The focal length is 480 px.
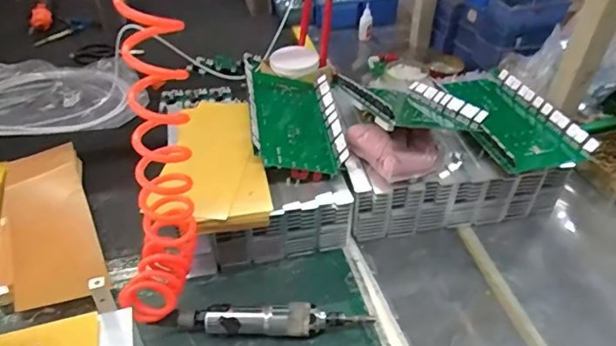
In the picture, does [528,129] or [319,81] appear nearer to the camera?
[528,129]

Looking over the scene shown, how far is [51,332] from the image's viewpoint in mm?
394

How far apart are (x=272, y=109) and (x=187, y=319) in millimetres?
352

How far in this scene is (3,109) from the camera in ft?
3.301

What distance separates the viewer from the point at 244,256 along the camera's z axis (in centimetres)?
72.2

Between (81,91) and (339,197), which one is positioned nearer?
(339,197)

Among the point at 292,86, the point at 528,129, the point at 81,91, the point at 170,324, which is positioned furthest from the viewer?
the point at 81,91

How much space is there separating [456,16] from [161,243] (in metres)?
0.943

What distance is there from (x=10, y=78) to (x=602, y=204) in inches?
48.38

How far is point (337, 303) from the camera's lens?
678 mm

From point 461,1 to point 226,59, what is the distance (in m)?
0.589

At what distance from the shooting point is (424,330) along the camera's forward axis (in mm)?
649

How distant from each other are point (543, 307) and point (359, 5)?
38.47 inches

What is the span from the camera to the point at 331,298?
68.2cm

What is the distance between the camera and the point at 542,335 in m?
0.648

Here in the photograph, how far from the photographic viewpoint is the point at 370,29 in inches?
53.53

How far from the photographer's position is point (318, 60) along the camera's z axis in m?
0.980

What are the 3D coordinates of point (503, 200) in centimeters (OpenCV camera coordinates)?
(31.1, 4.4, 77.0)

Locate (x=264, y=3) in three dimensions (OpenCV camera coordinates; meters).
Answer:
(-0.133, -0.513, 1.458)

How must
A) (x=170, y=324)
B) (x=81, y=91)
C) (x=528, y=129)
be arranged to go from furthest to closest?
(x=81, y=91), (x=528, y=129), (x=170, y=324)

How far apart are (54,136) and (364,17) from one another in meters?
0.847

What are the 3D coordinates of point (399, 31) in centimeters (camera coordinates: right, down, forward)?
(25.9, -39.9, 136.4)
